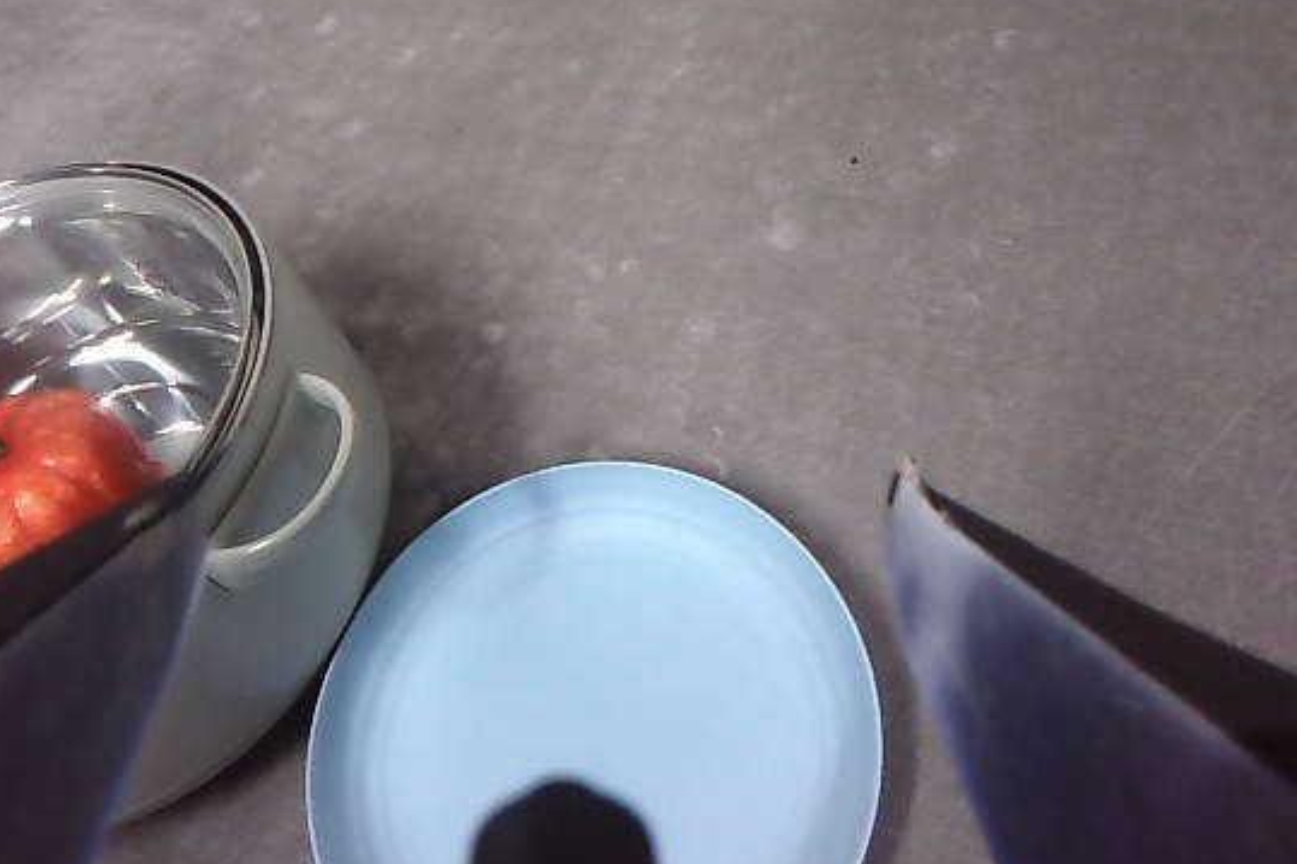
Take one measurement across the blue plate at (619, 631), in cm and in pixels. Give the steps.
True size: about 19.8 cm
Edge pixels: (330, 667), (869, 667)
Apparent size = 869 - 330 = 539 px
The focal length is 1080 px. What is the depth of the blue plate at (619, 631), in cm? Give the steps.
Depth = focal length * true size / apparent size = 1080 * 19.8 / 539 = 39.7 cm
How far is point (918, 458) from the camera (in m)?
0.430
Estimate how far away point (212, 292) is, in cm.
47.4
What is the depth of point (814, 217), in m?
0.519
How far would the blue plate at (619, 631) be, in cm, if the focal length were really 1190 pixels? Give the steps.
Depth = focal length * true size / apparent size = 1190 * 19.8 / 539 = 43.7 cm
